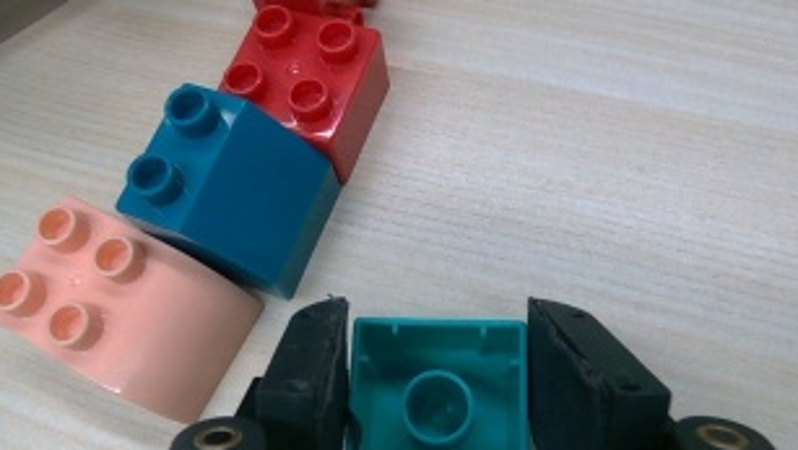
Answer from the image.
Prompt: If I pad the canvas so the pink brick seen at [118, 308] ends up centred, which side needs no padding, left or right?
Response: Right.

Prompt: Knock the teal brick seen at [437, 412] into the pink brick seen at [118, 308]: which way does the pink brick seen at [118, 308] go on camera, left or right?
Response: Left.

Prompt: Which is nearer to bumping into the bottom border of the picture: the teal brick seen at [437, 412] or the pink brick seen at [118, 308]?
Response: The teal brick.

